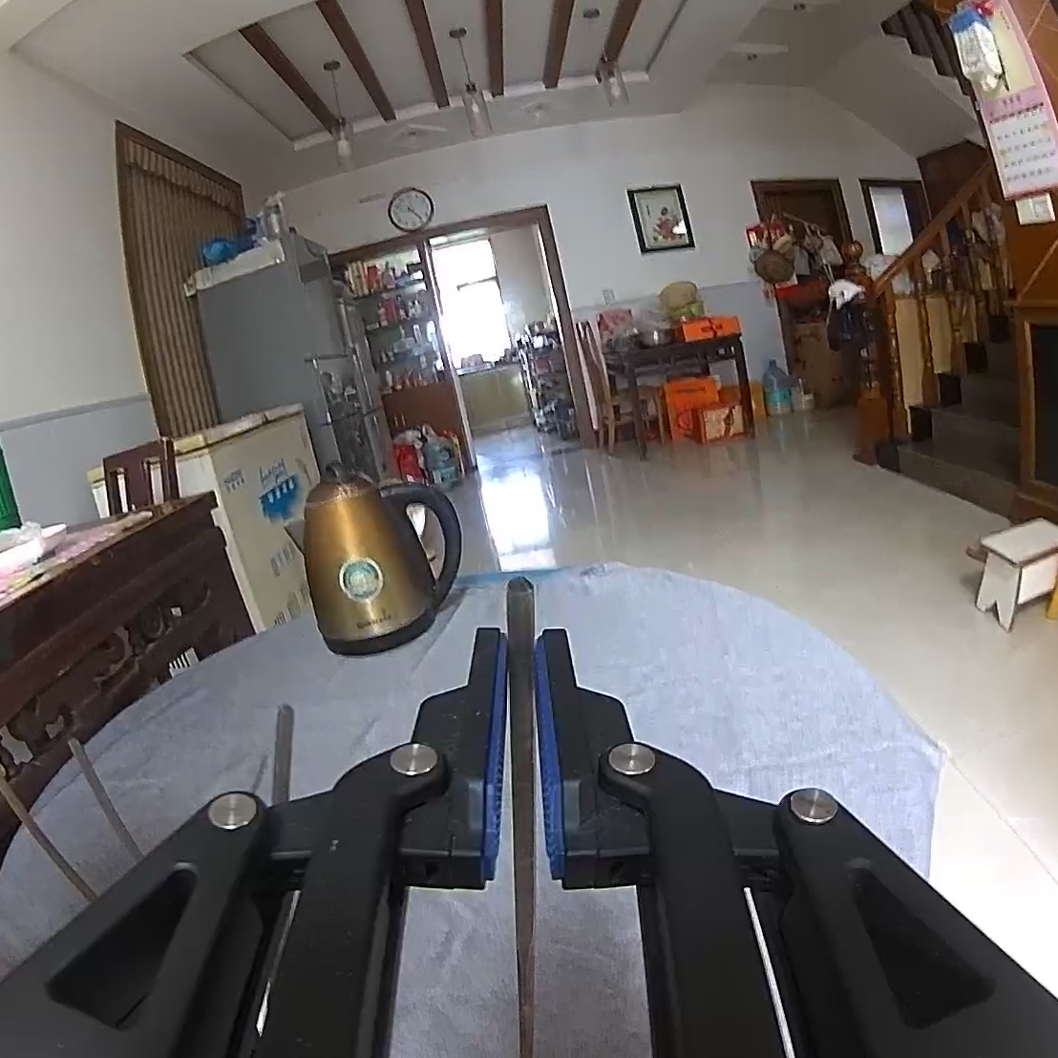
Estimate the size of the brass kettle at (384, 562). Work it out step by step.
Actual span ≈ 21.4 cm
Edge pixels: (356, 472), (409, 640)
Span in pixels = √((409 − 356)² + (640 − 472)²) = 176 px
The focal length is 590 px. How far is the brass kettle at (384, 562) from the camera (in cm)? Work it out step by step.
Depth = focal length × actual span ÷ span in pixels = 590 × 21.4 ÷ 176 = 71.7 cm
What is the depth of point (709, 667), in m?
0.511
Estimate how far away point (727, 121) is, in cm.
404.2
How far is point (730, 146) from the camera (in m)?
4.110
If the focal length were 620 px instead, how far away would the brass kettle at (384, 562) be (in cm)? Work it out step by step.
Depth = focal length × actual span ÷ span in pixels = 620 × 21.4 ÷ 176 = 75.4 cm
